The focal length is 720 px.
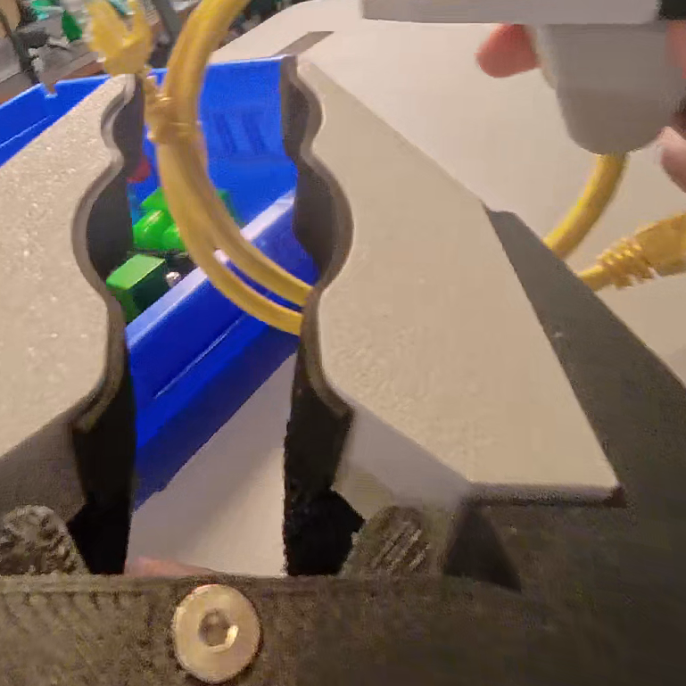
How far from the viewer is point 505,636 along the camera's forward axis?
60mm

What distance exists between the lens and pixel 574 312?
8.8 centimetres

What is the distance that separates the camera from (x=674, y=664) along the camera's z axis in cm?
6.5

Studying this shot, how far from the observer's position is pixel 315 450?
83 millimetres

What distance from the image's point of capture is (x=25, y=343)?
0.075 meters

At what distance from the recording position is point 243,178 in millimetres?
375

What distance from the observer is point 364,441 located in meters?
0.075

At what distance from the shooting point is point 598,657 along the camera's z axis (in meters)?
0.061
